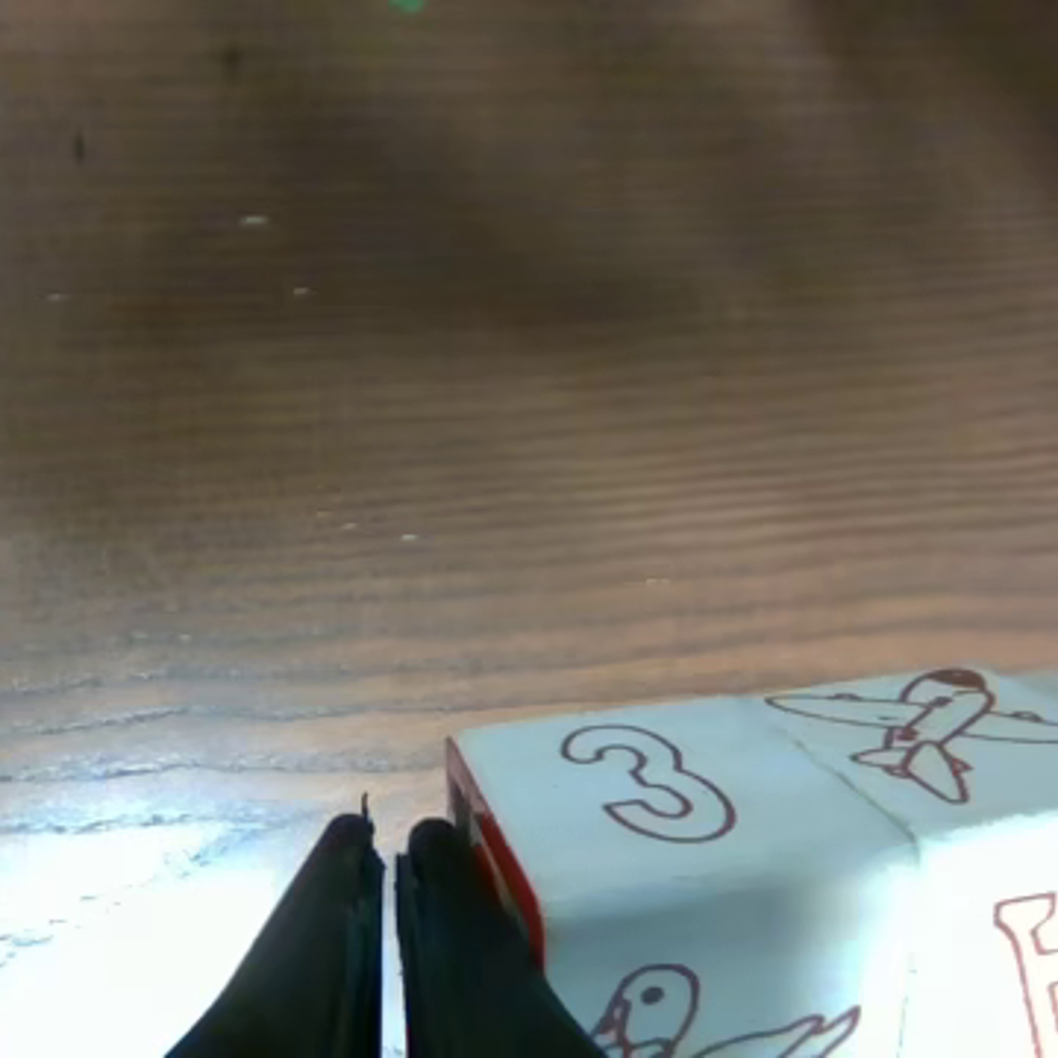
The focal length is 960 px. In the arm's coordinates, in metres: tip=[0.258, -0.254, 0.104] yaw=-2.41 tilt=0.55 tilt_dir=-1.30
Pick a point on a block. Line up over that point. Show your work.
Block: at (703, 877)
Spot straight below the gripper: (252, 704)
Offset right in the image: about 0.019 m
Offset up in the image: about 0.006 m (as if seen from straight overhead; perspective puts the point's pixel below the landing spot)
Image right, in the arm's axes = (cos(yaw), sin(yaw)) = (cos(-2.41), sin(-2.41)) = (-0.744, -0.668)
Image up, in the arm's axes = (-sin(yaw), cos(yaw)) = (0.668, -0.744)
Move = offset right * image right + offset up * image up = 0.019 * (-0.744, -0.668) + 0.006 * (0.668, -0.744) = (-0.010, -0.017) m
New position = tip + move = (0.258, -0.254) + (-0.010, -0.017) = (0.248, -0.271) m
Distance to move = sqrt((-0.010)^2 + (-0.017)^2) = 0.01972 m
Already lined up (within 0.02 m)? 0.01972 < 0.02, so yes
